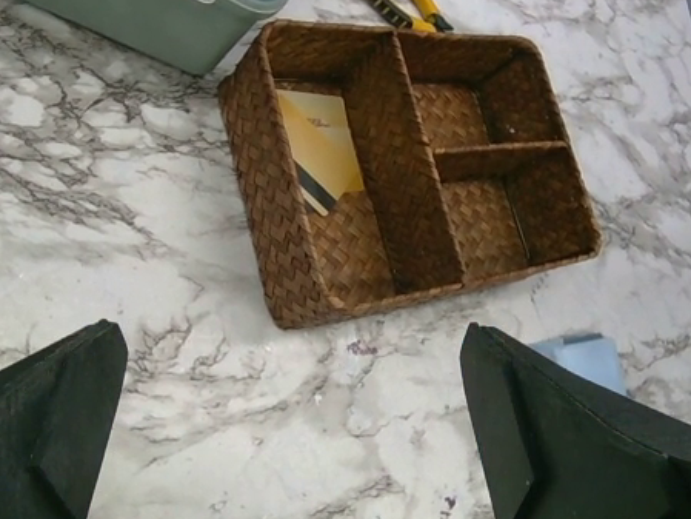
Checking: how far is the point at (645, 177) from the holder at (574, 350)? 0.265 metres.
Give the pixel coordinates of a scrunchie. Not in frame.
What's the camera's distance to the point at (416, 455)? 0.442 metres.
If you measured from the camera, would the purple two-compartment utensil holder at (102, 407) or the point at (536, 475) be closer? Not found.
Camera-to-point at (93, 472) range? 0.131 metres.
